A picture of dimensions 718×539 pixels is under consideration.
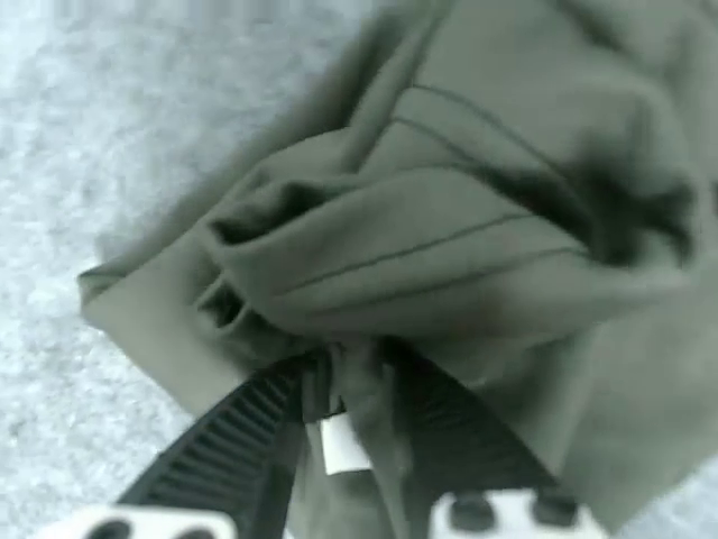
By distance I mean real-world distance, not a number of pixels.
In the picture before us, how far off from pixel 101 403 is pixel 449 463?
113 millimetres

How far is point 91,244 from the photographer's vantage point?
0.452ft

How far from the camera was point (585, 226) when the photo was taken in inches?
4.67

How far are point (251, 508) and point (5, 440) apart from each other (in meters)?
0.123

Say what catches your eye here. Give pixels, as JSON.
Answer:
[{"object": "olive shirt", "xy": [471, 258]}]

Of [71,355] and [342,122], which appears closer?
[342,122]

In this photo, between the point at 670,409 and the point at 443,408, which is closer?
the point at 443,408

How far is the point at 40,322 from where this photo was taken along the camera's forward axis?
145 mm

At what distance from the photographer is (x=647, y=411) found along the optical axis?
13.2cm

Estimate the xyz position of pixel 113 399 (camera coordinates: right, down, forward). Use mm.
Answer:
(-73, 38, 151)

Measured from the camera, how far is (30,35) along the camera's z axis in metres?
0.123

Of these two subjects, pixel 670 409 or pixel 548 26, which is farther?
pixel 670 409

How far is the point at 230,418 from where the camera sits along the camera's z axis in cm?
10.0

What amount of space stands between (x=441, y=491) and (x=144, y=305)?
0.283ft

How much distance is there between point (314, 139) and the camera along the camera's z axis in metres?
0.118

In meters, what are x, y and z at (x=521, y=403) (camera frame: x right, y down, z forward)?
(0.042, 0.034, 0.130)

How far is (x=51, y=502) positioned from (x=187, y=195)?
0.113m

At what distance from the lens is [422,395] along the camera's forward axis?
0.354 feet
